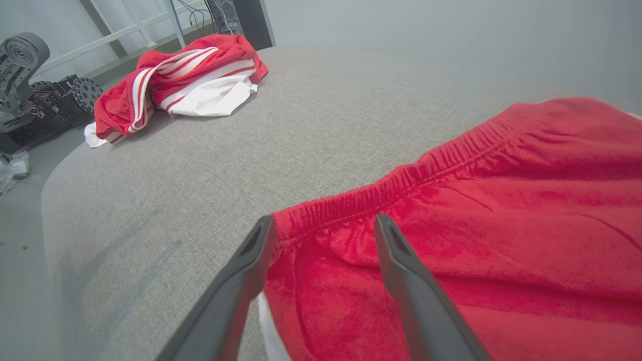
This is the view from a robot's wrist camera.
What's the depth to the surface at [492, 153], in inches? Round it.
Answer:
5in.
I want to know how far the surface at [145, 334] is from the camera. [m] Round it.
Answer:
0.14m.
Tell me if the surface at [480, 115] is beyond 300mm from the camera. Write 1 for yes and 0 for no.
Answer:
0
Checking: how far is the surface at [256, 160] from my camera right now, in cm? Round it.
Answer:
21cm.
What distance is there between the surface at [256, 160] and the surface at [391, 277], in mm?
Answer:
158mm.
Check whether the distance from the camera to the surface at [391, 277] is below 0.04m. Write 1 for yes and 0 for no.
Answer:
0
